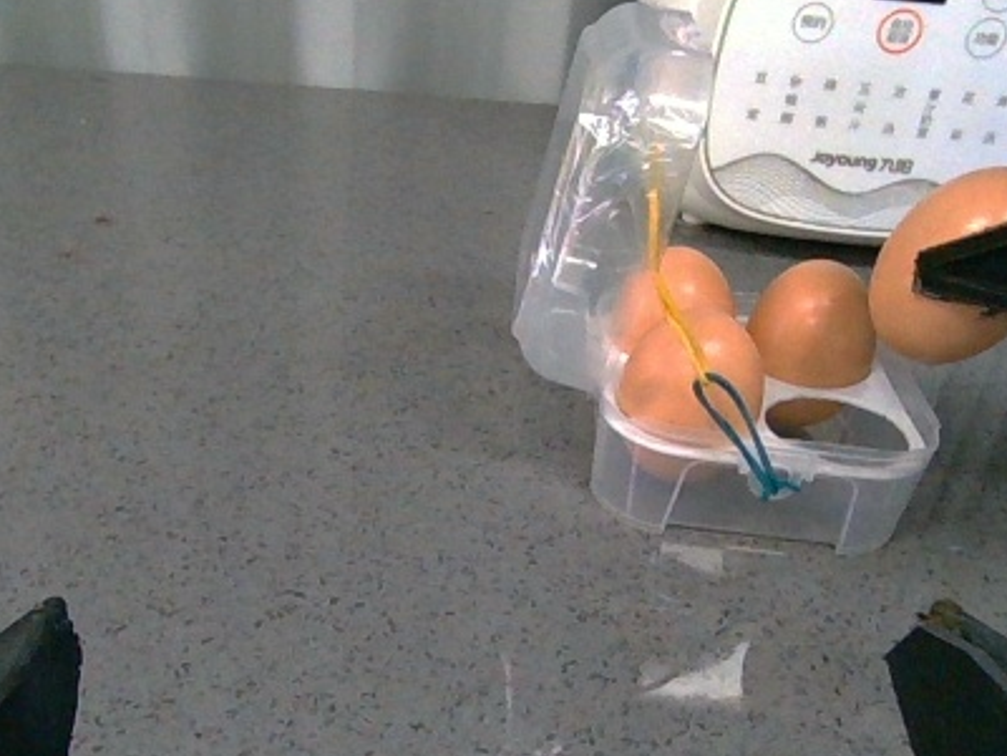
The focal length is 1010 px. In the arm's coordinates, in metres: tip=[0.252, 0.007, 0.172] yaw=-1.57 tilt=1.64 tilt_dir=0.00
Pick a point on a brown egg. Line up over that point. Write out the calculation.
Brown egg: at (927, 328)
Where the gripper would land: below the picture
Gap right in the picture ≈ 0.138 m
Gap up in the picture ≈ 0.174 m
Picture right, in the arm's axes = (cos(yaw), sin(yaw)) = (cos(-1.57), sin(-1.57)) = (0.001, -1.000)
Picture up, in the arm's axes = (-sin(yaw), cos(yaw)) = (1.000, 0.001)
Move = gap right × picture right + gap up × picture up = 0.138 × (0.001, -1.000) + 0.174 × (1.000, 0.001) = (0.174, -0.138) m
Target = tip + move = (0.252, 0.007) + (0.174, -0.138) = (0.426, -0.131) m
Length of the move = √(0.174² + (-0.138)²) = 0.222 m
Lined up already (within 0.02 m)? 0.222 ≥ 0.02, so no
